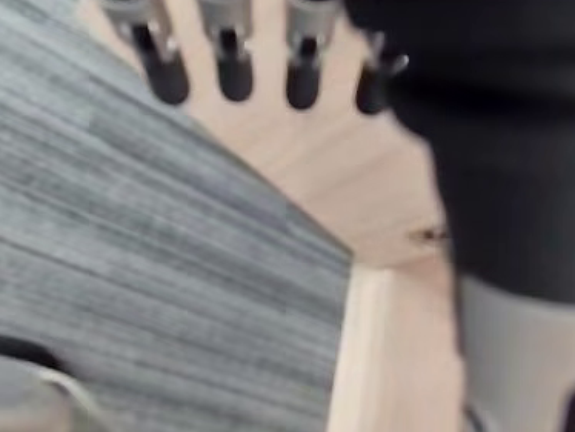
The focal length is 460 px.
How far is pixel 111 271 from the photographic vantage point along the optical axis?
451mm

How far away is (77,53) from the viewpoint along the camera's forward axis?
489mm

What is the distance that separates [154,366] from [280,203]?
0.24m

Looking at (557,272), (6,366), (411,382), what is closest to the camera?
(557,272)

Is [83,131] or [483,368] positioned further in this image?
[83,131]

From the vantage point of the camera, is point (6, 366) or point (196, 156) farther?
point (196, 156)

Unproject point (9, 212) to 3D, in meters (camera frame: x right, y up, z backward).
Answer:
(-0.242, 0.004, -0.417)

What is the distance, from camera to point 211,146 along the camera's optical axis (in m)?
0.55

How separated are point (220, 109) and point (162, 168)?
10.3 cm

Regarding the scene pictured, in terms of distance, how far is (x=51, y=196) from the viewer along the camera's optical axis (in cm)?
43.8

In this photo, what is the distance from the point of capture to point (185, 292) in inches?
19.13

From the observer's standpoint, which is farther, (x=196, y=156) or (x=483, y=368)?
(x=196, y=156)

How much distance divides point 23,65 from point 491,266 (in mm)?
514

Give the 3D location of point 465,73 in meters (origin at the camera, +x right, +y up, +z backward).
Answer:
(0.018, 0.015, -0.047)

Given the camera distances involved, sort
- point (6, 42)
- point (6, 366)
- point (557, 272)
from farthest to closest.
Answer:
point (6, 42) > point (6, 366) > point (557, 272)

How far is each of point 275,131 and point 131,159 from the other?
160 mm

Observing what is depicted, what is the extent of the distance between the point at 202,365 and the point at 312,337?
0.470 ft

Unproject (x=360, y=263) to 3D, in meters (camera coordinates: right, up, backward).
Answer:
(0.096, -0.061, -0.614)

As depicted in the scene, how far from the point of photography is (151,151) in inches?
19.92

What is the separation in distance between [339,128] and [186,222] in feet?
0.66

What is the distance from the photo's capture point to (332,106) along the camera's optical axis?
39.0 cm

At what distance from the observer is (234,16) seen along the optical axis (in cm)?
13.3

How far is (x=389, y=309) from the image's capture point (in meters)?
0.56
